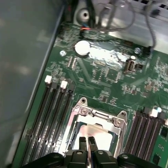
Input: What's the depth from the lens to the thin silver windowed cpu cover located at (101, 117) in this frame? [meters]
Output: 0.179 meters.
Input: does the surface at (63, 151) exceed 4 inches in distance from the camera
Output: Yep.
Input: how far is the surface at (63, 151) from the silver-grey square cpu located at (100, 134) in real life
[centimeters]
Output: 5.3 centimeters.
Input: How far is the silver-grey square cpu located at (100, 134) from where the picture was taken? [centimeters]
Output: 17.4 centimeters.
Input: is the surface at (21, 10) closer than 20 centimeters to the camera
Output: Yep.
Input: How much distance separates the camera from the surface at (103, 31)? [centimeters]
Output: 20.4 centimeters.
